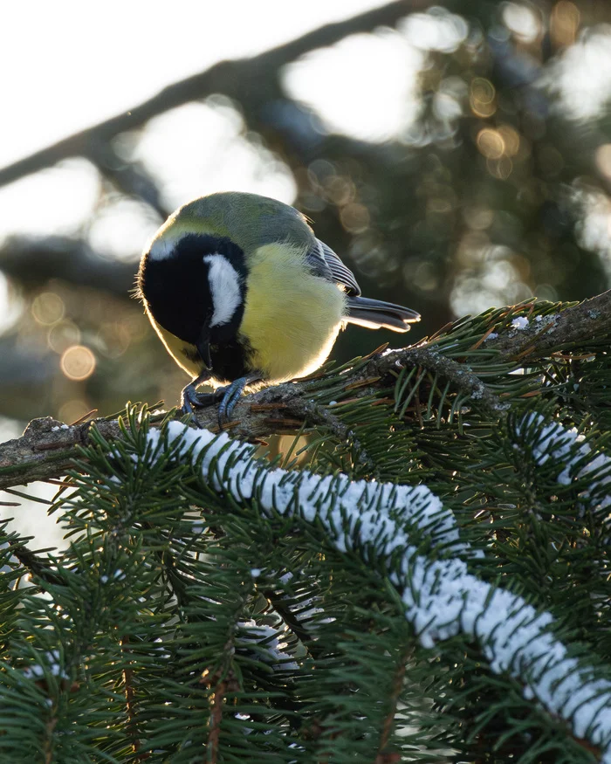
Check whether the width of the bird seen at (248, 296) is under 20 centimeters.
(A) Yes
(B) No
(A) Yes
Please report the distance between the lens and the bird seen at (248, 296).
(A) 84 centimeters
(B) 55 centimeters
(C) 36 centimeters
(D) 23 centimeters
(C) 36 centimeters
